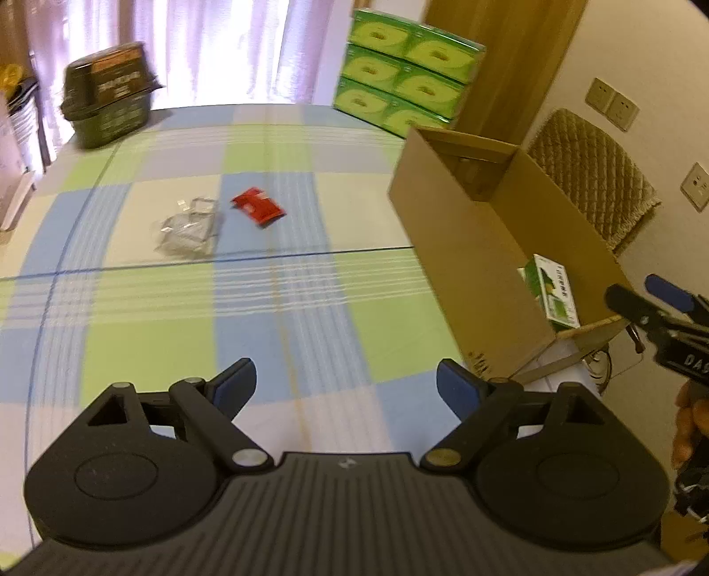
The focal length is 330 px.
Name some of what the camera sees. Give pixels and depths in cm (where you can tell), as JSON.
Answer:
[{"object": "red packet", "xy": [256, 206], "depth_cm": 40.7}, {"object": "cardboard box", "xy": [469, 247], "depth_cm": 31.5}, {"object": "crumpled clear plastic bag", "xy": [188, 230]}]

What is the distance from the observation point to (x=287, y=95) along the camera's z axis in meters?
1.384

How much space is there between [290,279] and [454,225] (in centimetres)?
18.9

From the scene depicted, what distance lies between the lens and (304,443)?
0.256m

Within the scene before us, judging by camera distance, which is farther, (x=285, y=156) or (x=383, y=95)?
(x=383, y=95)

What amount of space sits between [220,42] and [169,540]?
5.220ft

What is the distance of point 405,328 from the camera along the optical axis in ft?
1.165

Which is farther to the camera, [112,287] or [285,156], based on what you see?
[285,156]

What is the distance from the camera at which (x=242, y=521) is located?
0.138ft

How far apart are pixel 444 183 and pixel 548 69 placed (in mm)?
803

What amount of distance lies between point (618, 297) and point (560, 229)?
0.254 meters

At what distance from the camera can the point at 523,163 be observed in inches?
17.98

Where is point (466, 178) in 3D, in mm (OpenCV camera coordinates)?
(193, -170, 494)

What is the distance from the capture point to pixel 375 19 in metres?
0.493

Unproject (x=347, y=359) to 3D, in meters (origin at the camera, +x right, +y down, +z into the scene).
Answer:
(-0.001, 0.074, 0.317)

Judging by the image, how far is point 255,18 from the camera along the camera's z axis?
40.28 inches

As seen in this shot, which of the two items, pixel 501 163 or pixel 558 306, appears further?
pixel 501 163

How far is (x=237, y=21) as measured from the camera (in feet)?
3.331
